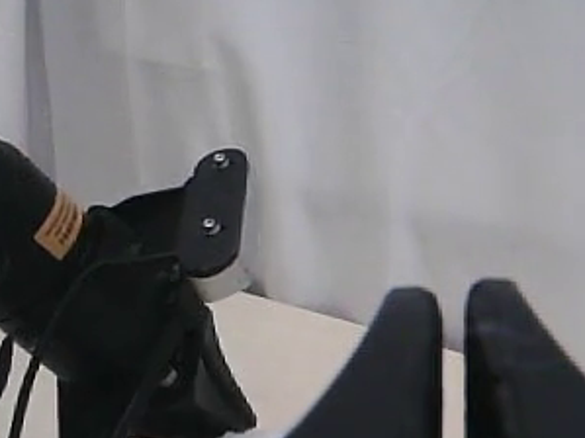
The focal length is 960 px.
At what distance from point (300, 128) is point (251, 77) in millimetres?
62

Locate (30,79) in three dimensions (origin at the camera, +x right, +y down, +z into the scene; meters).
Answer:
(-0.254, -0.139, 0.980)

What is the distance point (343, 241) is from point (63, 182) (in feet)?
1.040

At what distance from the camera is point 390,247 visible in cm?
84.3

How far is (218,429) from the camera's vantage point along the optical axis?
17.24 inches

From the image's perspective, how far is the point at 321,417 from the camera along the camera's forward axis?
0.086 meters

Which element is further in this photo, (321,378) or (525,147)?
(321,378)

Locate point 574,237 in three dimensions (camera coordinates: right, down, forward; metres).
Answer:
(0.221, 0.016, 0.743)

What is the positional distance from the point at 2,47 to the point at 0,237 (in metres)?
0.598

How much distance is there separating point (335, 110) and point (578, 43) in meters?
0.223

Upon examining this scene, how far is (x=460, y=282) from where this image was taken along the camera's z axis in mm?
815

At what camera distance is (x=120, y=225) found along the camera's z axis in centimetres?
43.1

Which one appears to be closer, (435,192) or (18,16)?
(435,192)

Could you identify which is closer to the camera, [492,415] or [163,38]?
[492,415]

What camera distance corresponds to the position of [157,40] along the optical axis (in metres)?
0.879

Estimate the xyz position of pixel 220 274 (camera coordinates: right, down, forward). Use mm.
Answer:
(-30, 23, 418)

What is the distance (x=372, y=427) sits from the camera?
8.3cm

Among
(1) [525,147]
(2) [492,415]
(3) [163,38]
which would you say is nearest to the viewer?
(2) [492,415]

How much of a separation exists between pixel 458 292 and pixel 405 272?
5.1 centimetres

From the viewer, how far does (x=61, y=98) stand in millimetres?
971

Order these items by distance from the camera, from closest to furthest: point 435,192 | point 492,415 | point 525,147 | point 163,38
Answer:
point 492,415 → point 525,147 → point 435,192 → point 163,38

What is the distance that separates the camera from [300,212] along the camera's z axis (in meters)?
0.882

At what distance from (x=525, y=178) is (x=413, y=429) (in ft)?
2.265
